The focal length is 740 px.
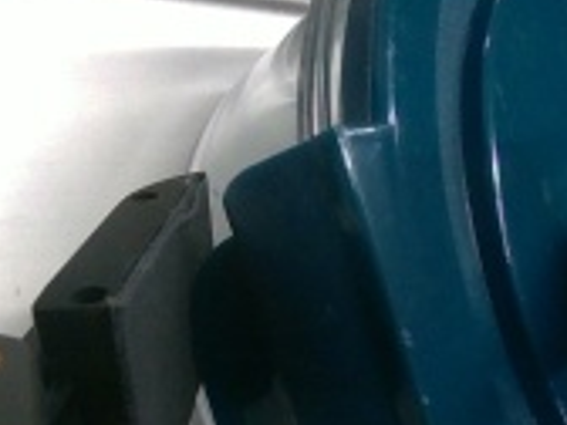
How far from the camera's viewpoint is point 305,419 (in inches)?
3.36

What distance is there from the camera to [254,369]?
101 millimetres

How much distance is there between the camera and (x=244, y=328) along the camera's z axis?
100 mm

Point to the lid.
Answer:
[534,264]

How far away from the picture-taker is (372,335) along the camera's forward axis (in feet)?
0.26
